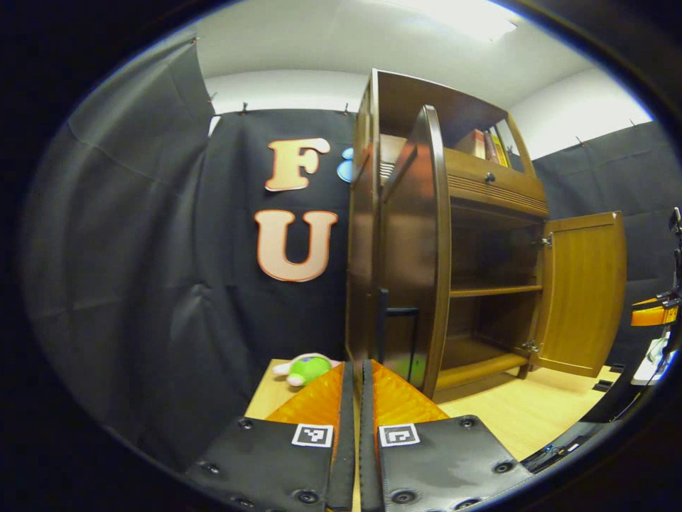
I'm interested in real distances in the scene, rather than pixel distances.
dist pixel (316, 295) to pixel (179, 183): 77 centimeters
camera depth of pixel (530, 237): 57 centimeters
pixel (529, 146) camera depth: 92 centimeters
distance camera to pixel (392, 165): 44 centimeters
